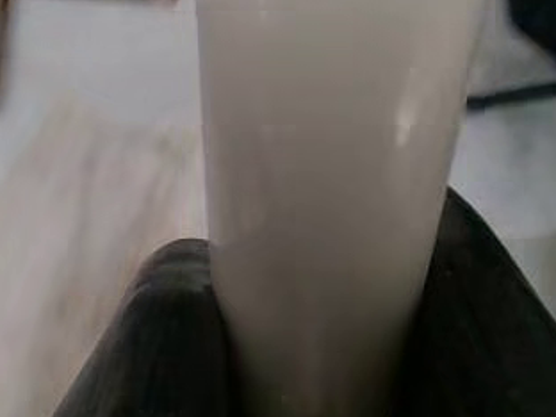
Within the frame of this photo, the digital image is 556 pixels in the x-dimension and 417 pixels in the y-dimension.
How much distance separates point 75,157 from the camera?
0.734m

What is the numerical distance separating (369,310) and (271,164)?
0.055 feet

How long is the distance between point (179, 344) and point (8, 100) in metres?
0.714

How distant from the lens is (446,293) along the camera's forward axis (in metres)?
0.068

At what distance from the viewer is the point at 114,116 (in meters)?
0.762

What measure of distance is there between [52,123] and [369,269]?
0.713m

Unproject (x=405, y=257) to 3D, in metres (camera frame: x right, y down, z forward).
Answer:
(0.011, 0.004, 0.065)

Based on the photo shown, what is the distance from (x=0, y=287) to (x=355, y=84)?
0.679 meters

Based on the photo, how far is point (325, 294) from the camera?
66 mm

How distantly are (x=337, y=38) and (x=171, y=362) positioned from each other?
2.9 cm

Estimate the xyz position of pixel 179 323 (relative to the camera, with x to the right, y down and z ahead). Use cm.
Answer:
(-0.9, 1.0, 6.4)

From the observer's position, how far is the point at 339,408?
2.94 inches

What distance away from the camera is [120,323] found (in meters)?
0.074

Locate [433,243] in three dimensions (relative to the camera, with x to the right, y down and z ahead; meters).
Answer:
(0.014, 0.003, 0.070)

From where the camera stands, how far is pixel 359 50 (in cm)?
5.7

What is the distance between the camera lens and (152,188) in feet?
2.515

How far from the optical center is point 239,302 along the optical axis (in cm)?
7.1
